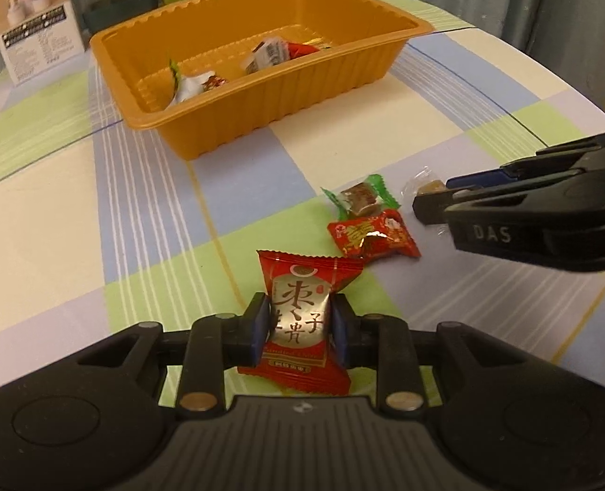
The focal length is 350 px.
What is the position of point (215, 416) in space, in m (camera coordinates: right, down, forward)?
(-0.017, 0.033, 0.061)

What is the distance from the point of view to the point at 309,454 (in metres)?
0.050

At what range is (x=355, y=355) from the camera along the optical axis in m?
0.098

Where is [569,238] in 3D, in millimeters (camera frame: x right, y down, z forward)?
(82, 0, 85)

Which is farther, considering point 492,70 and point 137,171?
point 492,70

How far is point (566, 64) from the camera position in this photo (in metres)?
0.865

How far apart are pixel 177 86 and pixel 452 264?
0.817 feet

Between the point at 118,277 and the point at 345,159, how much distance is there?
0.172 m

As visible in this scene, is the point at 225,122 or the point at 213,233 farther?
the point at 225,122

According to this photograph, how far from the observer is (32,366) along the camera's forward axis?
15.6cm

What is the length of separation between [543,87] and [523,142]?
0.479ft

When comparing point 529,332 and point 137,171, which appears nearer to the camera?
point 529,332

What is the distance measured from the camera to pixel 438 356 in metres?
0.090

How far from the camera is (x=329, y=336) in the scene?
0.454 feet

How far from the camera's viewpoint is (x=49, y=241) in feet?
0.681

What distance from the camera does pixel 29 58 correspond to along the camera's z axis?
1.151 ft

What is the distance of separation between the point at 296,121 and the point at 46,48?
433mm

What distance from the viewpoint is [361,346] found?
9.7cm

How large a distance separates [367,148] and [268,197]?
3.37 inches

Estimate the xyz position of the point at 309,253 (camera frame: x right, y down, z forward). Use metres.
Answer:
(0.004, 0.004, 0.202)

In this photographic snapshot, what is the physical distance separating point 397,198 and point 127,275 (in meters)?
0.178

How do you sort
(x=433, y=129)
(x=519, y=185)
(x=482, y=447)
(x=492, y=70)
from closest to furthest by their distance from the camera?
1. (x=482, y=447)
2. (x=519, y=185)
3. (x=433, y=129)
4. (x=492, y=70)

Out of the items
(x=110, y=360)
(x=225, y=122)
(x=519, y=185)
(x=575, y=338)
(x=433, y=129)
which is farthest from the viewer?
(x=433, y=129)
